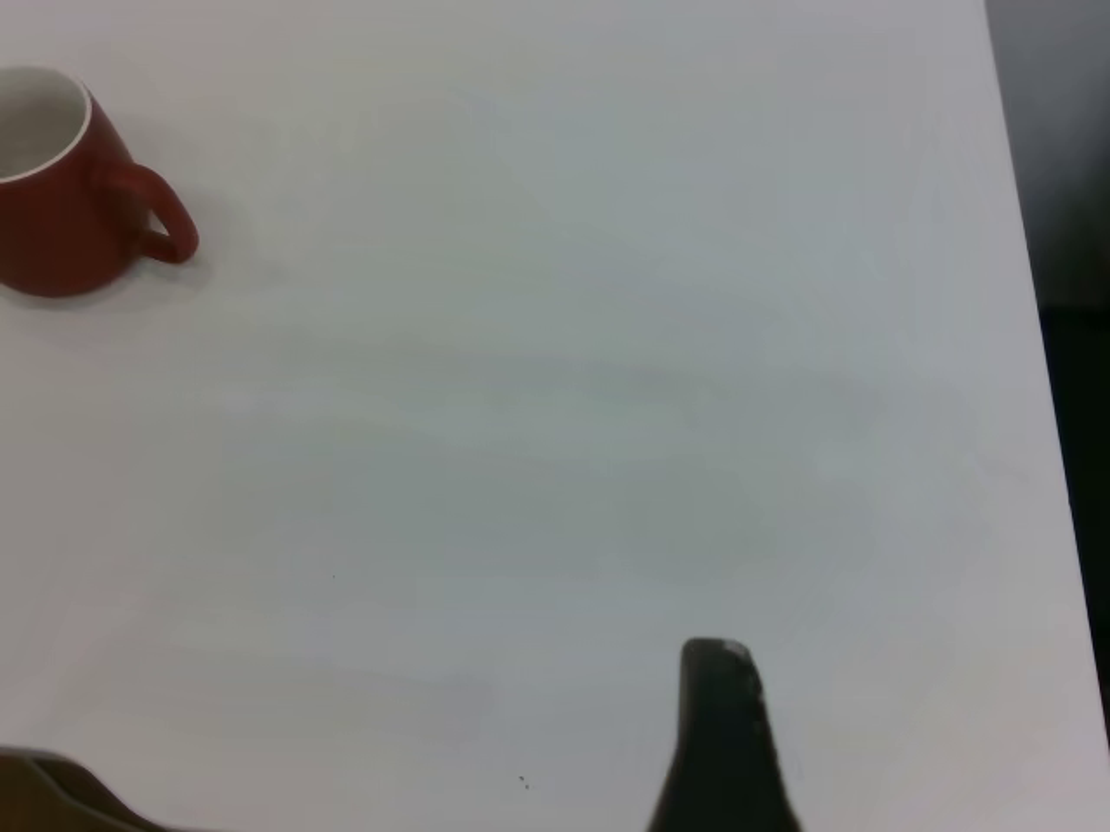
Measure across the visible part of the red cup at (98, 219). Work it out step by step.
True size ≈ 9.5 cm
Opposite edges: (98, 104), (98, 288)
Size in the image = 288 − 104 = 184 px
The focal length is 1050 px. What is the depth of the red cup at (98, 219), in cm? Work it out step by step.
Distance from the camera = focal length × true size / size in the image = 1050 × 9.5 / 184 = 54.2 cm
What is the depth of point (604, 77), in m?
0.637
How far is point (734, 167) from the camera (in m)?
0.604
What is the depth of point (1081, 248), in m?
1.076
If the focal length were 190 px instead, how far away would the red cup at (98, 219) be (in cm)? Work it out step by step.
Distance from the camera = focal length × true size / size in the image = 190 × 9.5 / 184 = 9.8 cm
